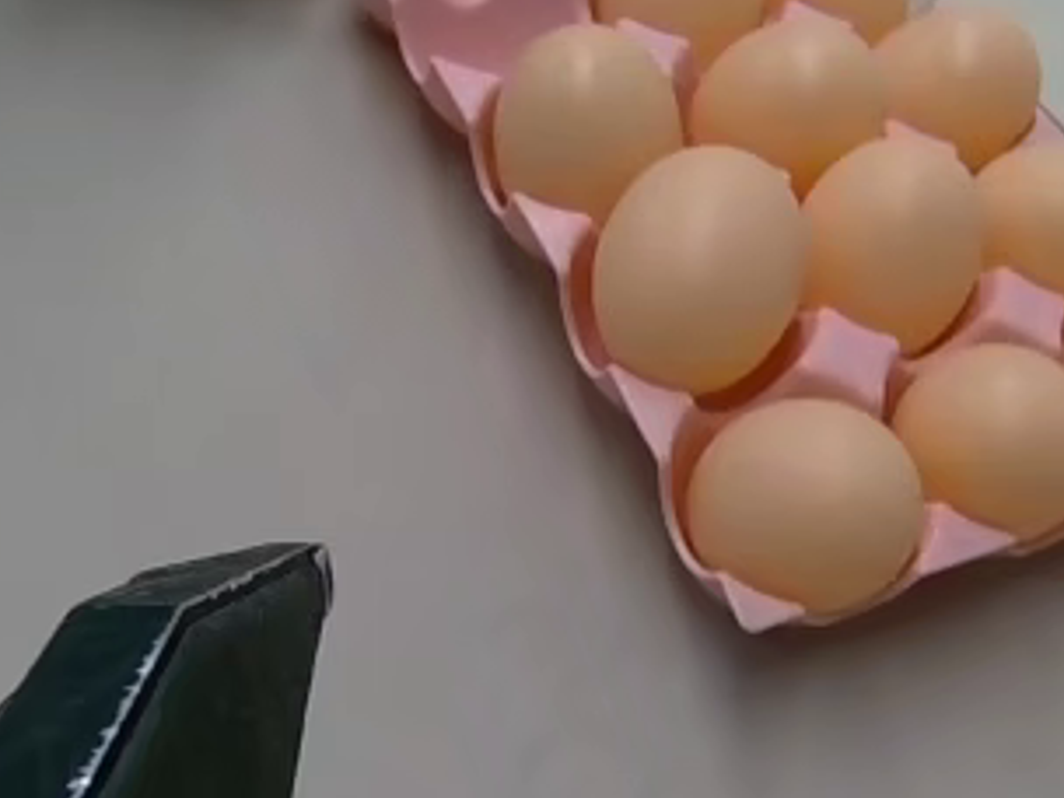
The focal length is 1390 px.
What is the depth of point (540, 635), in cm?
27.1
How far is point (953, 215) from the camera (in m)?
0.284
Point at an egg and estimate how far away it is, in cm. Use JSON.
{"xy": [806, 509], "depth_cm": 24.5}
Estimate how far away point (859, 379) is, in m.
0.272
